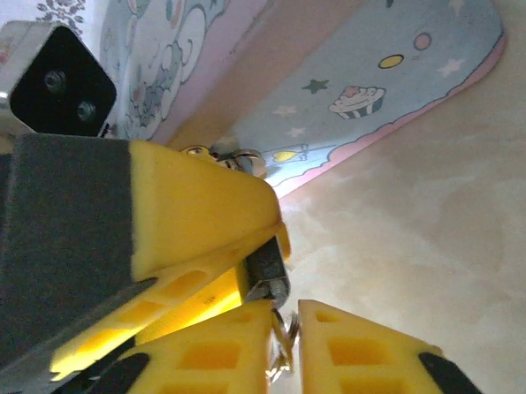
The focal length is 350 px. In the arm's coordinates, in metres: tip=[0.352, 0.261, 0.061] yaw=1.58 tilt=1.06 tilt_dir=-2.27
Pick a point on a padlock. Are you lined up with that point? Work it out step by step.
Padlock: pixel (263, 275)
Going straight down, the gripper lands at: (398, 297)
Offset right in the image ≈ -0.001 m
Offset up in the image ≈ 0.011 m
Image right, in the arm's axes = (cos(yaw), sin(yaw)) = (cos(1.58), sin(1.58)) = (-0.009, 1.000)
Image up, in the arm's axes = (-sin(yaw), cos(yaw)) = (-1.000, -0.009)
Move = offset right × image right + offset up × image up = -0.001 × (-0.009, 1.000) + 0.011 × (-1.000, -0.009) = (-0.011, -0.001) m
Target = tip + move = (0.352, 0.261) + (-0.011, -0.001) = (0.341, 0.260) m
Length of the move = √((-0.011)² + (-0.001)²) = 0.011 m
Lined up (within 0.02 m)? 0.011 < 0.02, so yes
